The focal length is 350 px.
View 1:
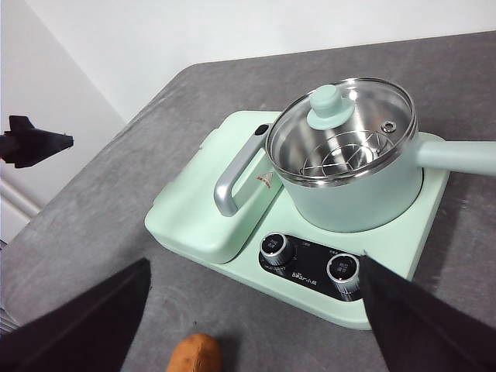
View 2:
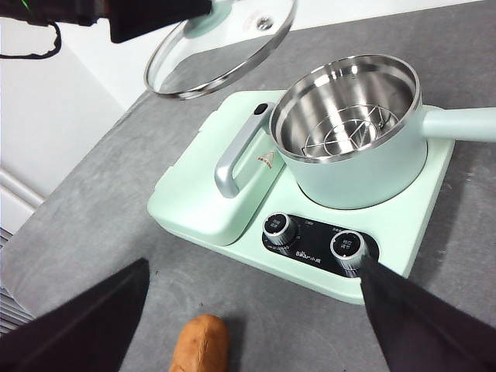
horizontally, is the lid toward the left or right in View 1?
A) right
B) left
A
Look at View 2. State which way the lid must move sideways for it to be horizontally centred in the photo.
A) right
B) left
A
